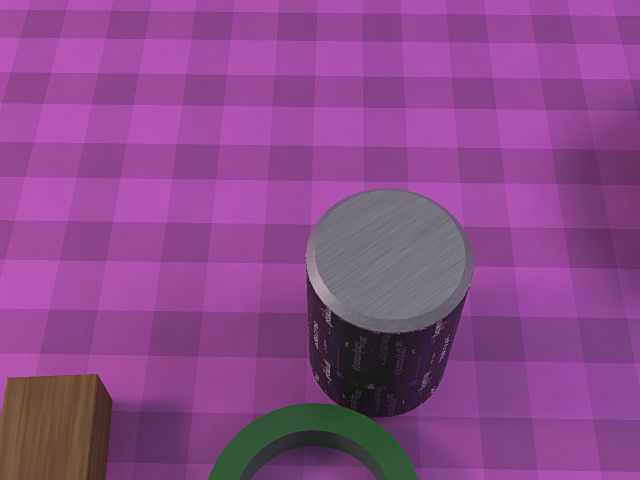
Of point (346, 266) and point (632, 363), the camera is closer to point (346, 266).
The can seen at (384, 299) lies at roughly 36.4 cm from the camera.
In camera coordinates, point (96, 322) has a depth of 48.2 cm.
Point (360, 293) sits 36.6 cm from the camera.
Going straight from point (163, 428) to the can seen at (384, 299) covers 15.6 cm.
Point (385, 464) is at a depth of 41.4 cm.
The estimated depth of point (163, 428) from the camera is 44.9 cm.
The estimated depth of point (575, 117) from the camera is 55.8 cm.
